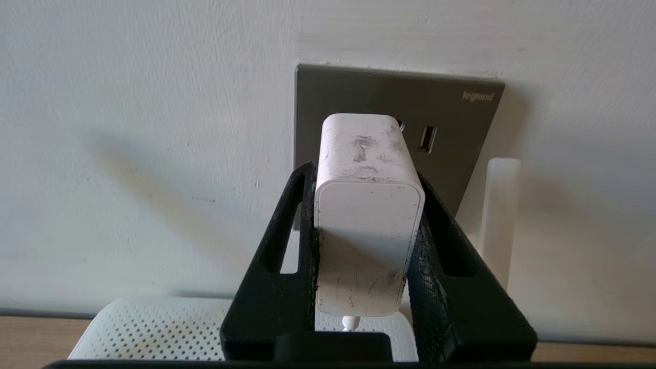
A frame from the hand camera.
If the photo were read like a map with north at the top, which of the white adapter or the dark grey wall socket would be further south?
the white adapter
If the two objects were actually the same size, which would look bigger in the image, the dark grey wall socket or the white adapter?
the white adapter
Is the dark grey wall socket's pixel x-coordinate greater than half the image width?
yes
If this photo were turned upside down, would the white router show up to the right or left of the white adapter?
right
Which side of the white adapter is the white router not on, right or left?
right
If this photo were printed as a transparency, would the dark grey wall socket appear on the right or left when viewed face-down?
left
